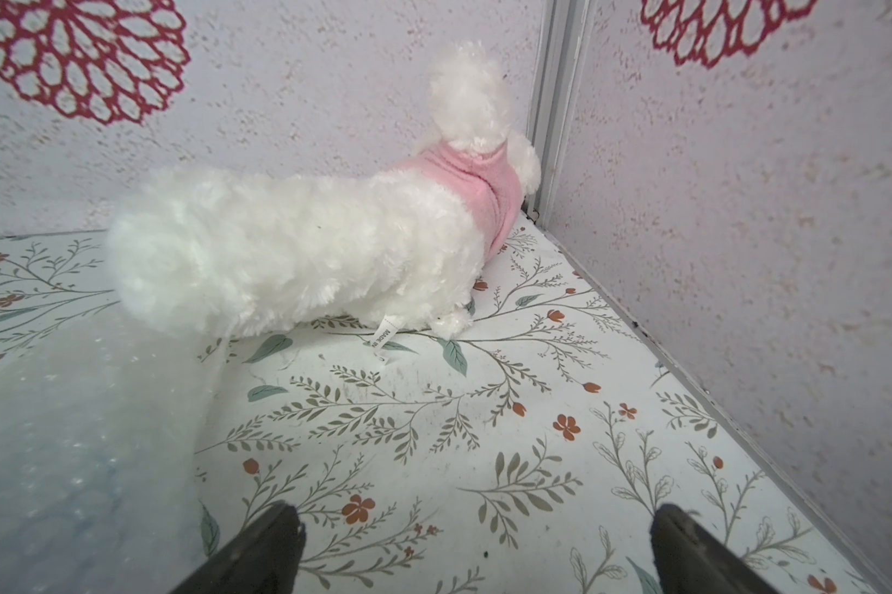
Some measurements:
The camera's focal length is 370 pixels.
the bubble wrap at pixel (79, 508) left or right of hand:
Left.
jaw tips to the bubble wrap forward along the approach axis:
0.4 inches.
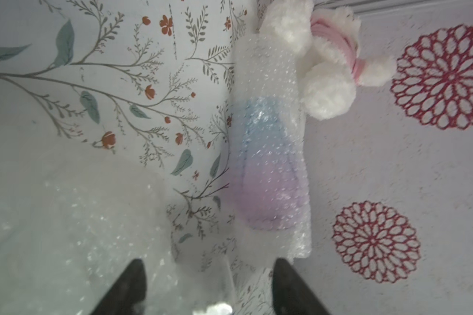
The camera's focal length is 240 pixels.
the bubble wrap roll at pixel (269, 199) left or right of hand:
Right.
jaw tips to the bubble wrap roll at pixel (269, 199) forward along the approach axis:
6.2 inches.
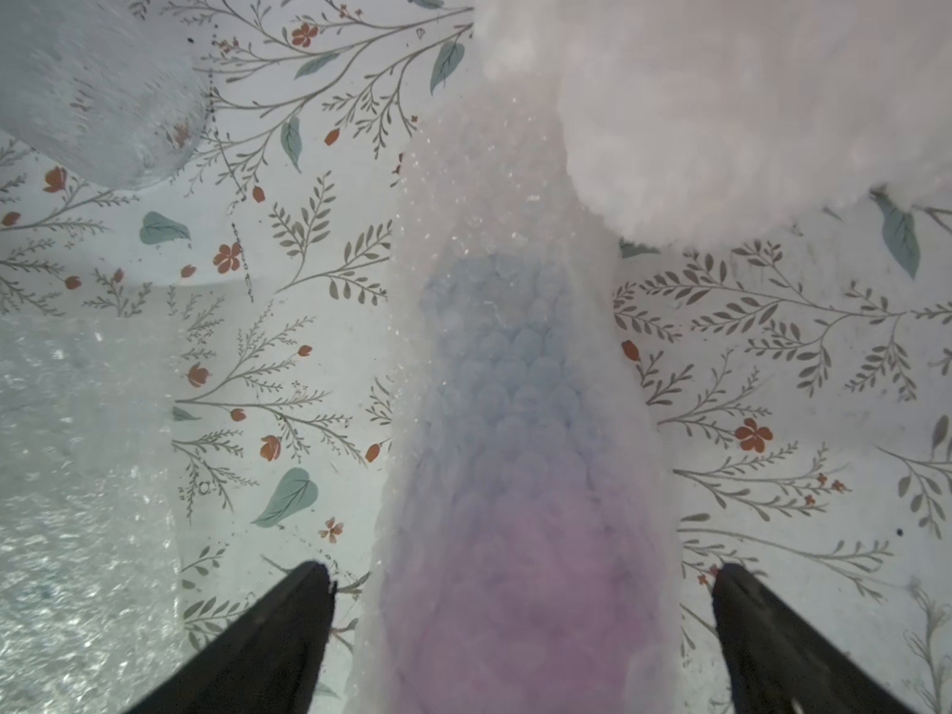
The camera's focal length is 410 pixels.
the bubble wrap at pixel (62, 634) left or right of hand:
Left.
jaw tips to the bubble wrap at pixel (62, 634) forward along the approach axis:
2.2 inches.
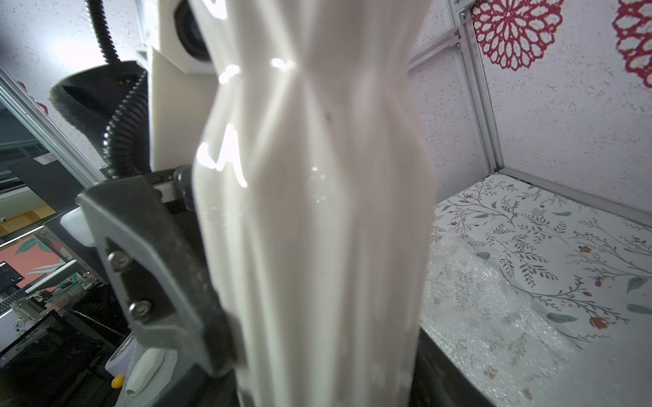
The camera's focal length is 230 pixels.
the bubble wrap at pixel (501, 344) left or right of hand:
Right.
jaw tips to the bubble wrap at pixel (501, 344) forward along the approach axis:
6.0 inches.
